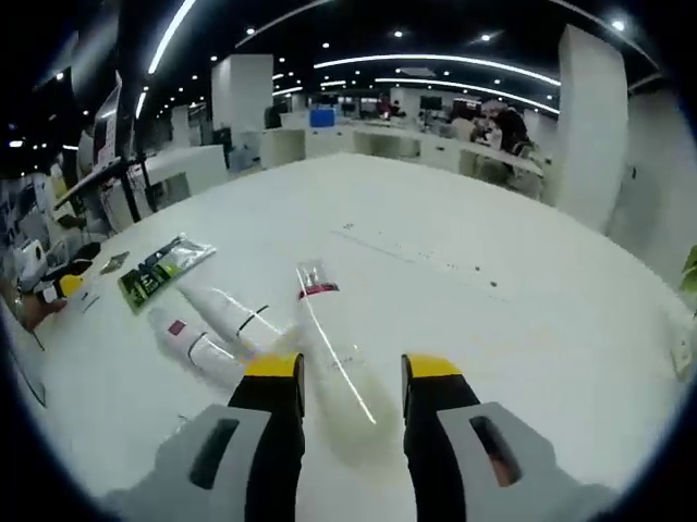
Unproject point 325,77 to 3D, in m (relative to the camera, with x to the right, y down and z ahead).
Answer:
(-0.671, -4.359, 4.347)

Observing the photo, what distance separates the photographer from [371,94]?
4.29 m

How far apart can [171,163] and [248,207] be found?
1.66 meters

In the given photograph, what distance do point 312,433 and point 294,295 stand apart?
0.14 metres

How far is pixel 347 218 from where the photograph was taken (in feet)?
1.28

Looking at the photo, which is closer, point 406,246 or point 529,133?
point 406,246

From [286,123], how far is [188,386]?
3555 millimetres

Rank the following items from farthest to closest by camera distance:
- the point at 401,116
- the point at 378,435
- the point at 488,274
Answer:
the point at 401,116, the point at 488,274, the point at 378,435

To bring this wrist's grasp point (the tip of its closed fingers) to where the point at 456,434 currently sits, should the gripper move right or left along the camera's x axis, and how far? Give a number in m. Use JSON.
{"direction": "right", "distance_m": 0.020}

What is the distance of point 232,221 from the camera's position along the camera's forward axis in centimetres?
38.3

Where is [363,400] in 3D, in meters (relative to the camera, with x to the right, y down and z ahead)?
(0.008, 0.107, 0.146)

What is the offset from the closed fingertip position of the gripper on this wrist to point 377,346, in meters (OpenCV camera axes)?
(0.010, 0.022, 0.060)

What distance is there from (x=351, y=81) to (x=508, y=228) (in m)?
5.61

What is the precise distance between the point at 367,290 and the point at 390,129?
8.901 feet

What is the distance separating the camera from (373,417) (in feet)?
0.44

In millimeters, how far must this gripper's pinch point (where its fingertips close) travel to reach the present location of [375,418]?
61

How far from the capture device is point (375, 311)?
0.22m

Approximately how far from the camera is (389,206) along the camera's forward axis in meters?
0.44

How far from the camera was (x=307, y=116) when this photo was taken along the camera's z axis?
104.85 inches

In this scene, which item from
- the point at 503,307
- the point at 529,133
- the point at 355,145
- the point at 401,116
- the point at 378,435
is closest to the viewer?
the point at 378,435

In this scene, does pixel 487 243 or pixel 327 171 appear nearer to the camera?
pixel 487 243

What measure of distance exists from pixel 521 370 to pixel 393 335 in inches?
5.22

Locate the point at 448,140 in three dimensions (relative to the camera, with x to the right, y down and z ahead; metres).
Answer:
(0.891, -1.079, 1.825)

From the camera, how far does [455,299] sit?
0.762ft

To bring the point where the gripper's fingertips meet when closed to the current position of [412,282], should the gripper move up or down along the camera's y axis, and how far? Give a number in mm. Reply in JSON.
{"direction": "up", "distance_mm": 26}

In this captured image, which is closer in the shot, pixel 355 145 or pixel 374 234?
pixel 374 234

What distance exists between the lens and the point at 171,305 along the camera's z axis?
207mm
